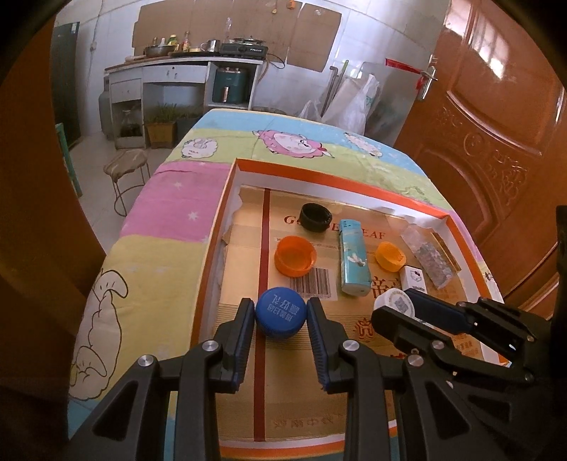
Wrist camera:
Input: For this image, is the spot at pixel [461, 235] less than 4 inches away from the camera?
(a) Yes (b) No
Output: (b) No
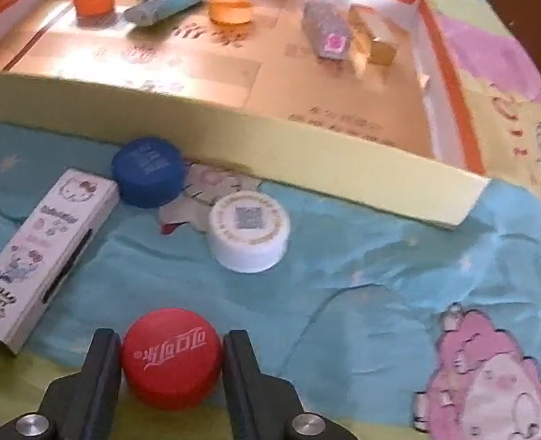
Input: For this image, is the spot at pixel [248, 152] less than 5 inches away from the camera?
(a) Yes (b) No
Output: (b) No
